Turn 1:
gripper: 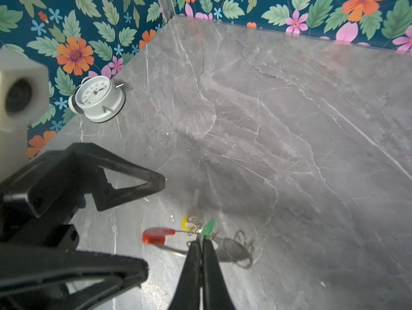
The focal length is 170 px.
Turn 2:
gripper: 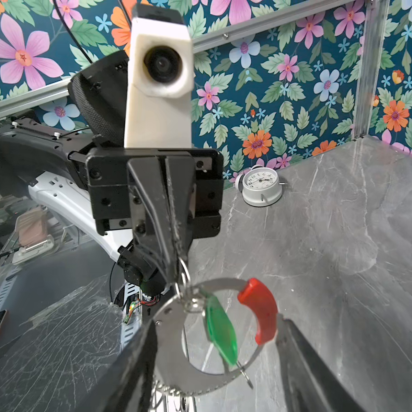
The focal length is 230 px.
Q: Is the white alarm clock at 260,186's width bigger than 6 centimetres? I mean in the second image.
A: Yes.
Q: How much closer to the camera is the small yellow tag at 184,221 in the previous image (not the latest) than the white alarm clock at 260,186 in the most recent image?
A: 34.6 centimetres.
